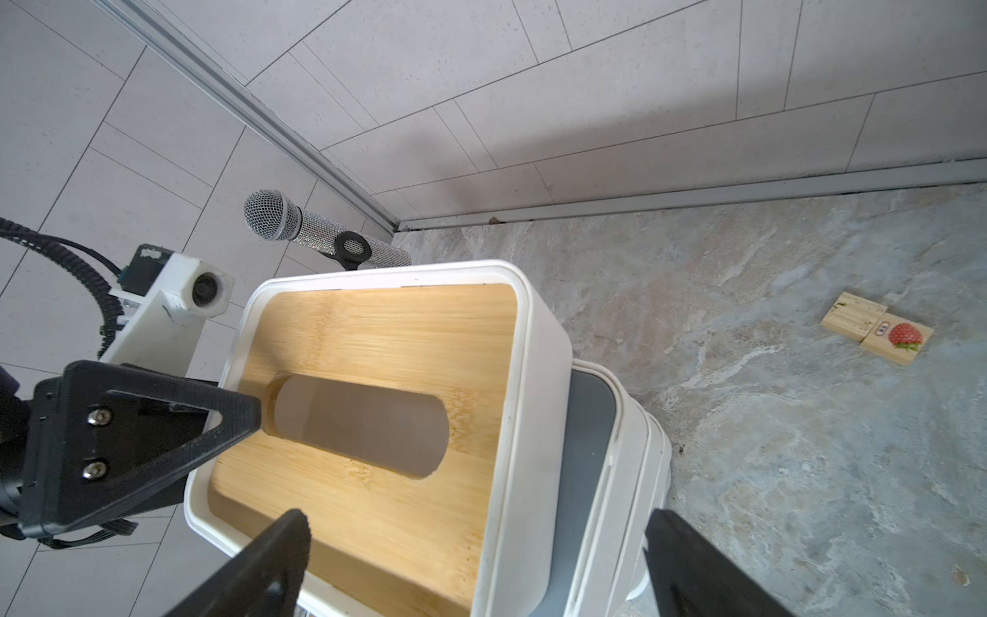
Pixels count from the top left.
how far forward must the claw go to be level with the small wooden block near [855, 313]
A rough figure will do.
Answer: around 0.23 m
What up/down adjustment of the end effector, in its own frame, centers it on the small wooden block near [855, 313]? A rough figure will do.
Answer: down by 0.04 m
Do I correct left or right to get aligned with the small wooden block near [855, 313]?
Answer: right
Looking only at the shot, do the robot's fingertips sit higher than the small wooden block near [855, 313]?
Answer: no
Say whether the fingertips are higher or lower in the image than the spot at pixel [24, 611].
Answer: higher
